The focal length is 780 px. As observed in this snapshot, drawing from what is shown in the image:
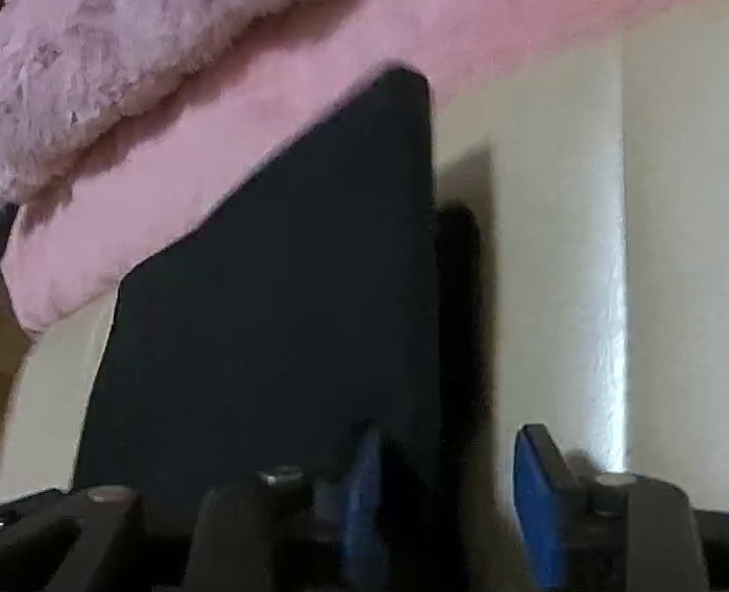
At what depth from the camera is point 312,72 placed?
0.313 metres

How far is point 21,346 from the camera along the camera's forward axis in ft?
3.951

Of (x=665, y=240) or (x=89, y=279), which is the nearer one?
(x=665, y=240)

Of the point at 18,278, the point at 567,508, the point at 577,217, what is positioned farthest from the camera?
the point at 18,278

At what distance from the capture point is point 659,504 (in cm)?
8.8

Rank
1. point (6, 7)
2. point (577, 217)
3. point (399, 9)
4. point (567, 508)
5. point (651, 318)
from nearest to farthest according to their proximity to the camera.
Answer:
point (567, 508) < point (651, 318) < point (577, 217) < point (399, 9) < point (6, 7)

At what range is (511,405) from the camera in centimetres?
18.7

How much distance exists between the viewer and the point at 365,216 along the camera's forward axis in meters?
0.185

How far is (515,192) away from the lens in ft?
0.701

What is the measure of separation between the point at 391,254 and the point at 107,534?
10.4cm

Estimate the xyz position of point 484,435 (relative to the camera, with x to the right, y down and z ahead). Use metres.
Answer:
(0.029, 0.035, 0.190)

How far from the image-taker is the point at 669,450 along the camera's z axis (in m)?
0.148

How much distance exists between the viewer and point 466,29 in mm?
250

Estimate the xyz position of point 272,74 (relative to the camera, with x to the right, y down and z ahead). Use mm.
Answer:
(-42, -97, 333)

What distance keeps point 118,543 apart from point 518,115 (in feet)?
0.594

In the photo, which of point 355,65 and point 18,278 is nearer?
point 355,65

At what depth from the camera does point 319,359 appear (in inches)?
7.32

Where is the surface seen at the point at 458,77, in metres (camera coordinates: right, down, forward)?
(0.031, -0.073, 0.252)

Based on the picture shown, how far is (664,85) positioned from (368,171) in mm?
78

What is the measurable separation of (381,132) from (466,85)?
7.4 centimetres

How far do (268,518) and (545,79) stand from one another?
0.563ft

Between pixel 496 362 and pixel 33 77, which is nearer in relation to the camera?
pixel 496 362
